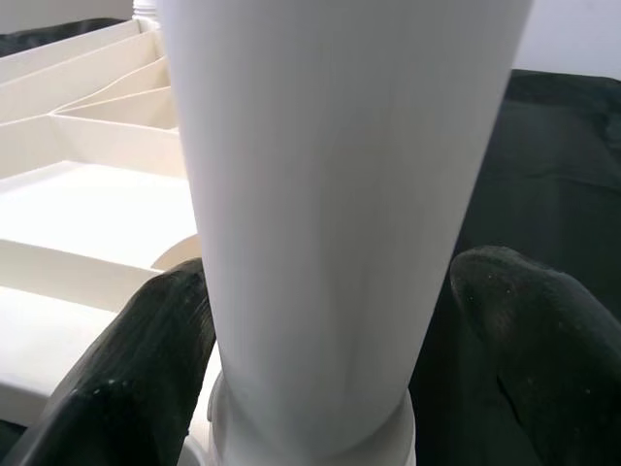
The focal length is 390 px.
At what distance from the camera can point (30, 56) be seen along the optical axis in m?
0.36

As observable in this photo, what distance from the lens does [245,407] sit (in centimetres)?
7.1

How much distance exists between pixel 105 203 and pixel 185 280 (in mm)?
176

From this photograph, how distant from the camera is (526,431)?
69mm

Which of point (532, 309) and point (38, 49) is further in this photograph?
point (38, 49)

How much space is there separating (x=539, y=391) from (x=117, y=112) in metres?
0.30

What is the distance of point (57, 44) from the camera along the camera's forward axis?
0.40 m

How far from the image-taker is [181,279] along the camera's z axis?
0.246 ft

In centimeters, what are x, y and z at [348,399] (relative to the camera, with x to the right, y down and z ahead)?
(0.6, 2.7, 6.2)

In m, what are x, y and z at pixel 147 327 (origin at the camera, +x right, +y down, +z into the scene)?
(-0.027, 0.016, 0.064)

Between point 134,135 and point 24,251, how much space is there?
11.1 cm

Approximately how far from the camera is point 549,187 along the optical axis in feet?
0.85

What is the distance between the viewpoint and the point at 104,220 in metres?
0.21

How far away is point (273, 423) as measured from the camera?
6.8 centimetres

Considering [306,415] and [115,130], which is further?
[115,130]

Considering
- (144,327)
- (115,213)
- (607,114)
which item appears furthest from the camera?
(607,114)

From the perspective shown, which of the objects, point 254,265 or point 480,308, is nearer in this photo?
point 254,265

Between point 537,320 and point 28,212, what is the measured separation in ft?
0.79

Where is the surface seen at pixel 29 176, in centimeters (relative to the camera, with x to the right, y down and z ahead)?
(-17.7, -3.3, 24.2)

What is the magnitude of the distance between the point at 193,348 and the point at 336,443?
3.1cm

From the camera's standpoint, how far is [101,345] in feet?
0.20

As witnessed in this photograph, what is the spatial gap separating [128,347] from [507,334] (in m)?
0.07

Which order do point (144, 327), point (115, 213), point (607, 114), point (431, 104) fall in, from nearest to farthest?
point (431, 104) → point (144, 327) → point (115, 213) → point (607, 114)
